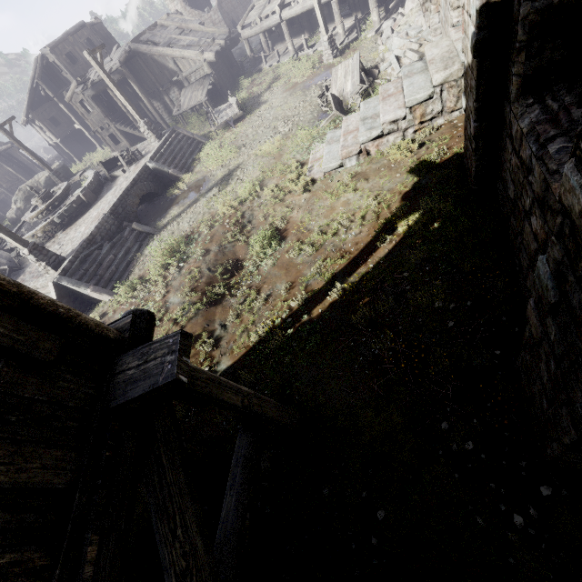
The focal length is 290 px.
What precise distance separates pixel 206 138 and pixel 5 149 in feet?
98.0

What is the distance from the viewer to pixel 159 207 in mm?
15438

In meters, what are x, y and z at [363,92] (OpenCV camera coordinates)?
(3.11, -8.56, 12.53)

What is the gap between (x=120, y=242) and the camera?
13125 mm

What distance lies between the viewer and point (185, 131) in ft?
58.6

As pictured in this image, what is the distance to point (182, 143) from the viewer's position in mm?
17422

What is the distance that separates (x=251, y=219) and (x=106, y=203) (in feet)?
28.2

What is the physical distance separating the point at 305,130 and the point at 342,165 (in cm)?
341

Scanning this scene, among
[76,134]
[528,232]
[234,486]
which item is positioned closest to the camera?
[234,486]

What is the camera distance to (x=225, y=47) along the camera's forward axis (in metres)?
22.7

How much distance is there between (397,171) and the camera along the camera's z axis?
841 cm

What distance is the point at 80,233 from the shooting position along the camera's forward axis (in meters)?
13.7

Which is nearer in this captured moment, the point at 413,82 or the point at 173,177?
the point at 413,82

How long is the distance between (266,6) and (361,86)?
15.0 metres

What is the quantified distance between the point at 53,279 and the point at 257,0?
24.6m

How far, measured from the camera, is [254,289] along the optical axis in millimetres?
9148

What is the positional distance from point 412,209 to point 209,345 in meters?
6.48

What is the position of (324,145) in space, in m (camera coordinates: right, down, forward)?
(1.32, -5.81, 11.58)

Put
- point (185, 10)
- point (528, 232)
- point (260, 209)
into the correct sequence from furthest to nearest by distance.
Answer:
point (185, 10) > point (260, 209) > point (528, 232)

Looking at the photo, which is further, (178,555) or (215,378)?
(215,378)

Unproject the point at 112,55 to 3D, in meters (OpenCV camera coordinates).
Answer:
(-13.30, -17.56, 21.66)

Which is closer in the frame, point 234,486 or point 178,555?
point 178,555

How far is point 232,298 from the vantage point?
30.4 feet
